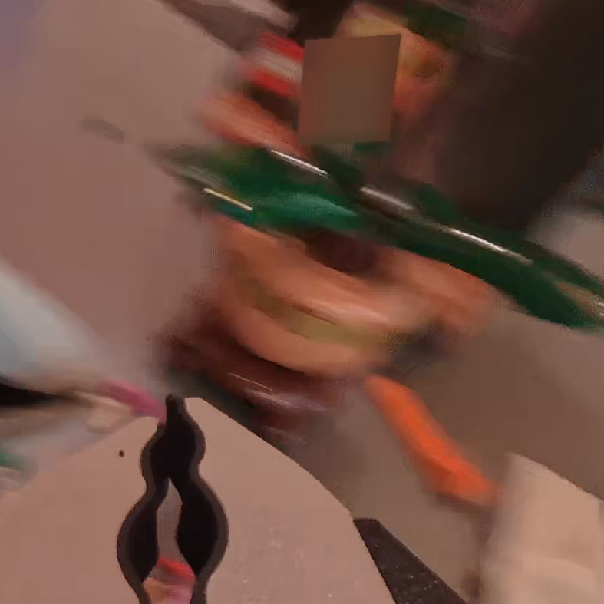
<question>How much is the distance from the spot at pixel (235,384) to the spot at pixel (546,193)? Report lengths in centimeters.</question>
<answer>17.3</answer>
<question>What's the distance from my viewpoint to the spot at pixel (546,193)? Report lengths in centimeters.</question>
<answer>32.9</answer>
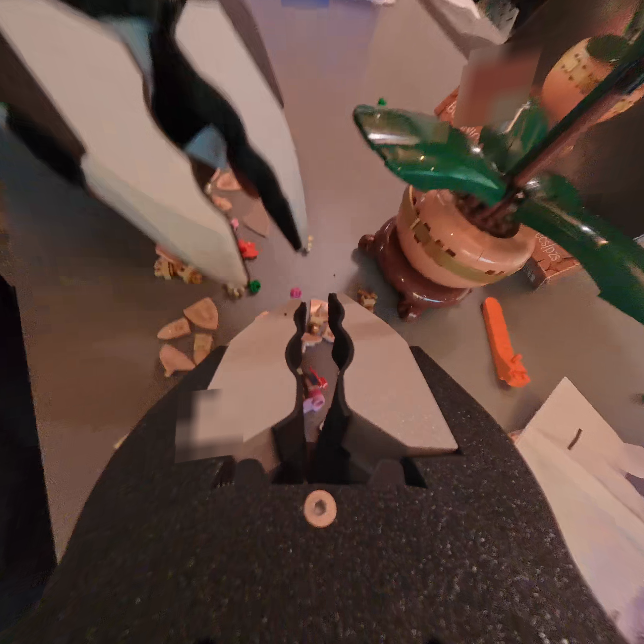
<question>How much is the distance from the spot at pixel (391,394) to the spot at pixel (8,438)? Report lengths in centimeters.</question>
<answer>29.5</answer>
<question>What's the distance from my viewpoint to the spot at pixel (391,394)? Report lengths in centimeters.</question>
<answer>7.6</answer>
